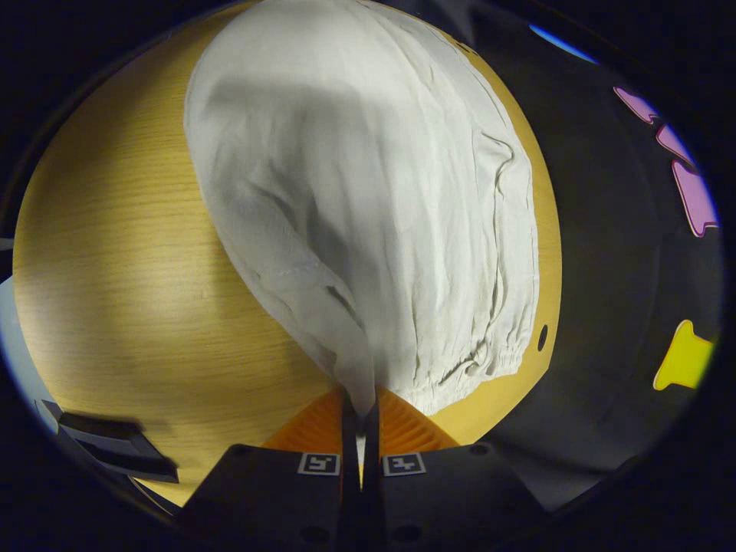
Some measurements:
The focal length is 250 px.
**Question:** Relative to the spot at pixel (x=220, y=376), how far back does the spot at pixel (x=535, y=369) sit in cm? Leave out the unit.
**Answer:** 27.1

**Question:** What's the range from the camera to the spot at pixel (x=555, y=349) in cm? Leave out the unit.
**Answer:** 43.5

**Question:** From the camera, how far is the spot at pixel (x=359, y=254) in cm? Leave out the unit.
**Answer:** 12.9

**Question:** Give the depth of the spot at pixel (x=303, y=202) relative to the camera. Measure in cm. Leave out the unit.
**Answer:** 11.2

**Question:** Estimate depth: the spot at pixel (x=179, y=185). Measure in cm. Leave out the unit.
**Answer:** 8.2

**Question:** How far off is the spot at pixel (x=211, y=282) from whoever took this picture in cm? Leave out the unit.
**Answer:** 9.6

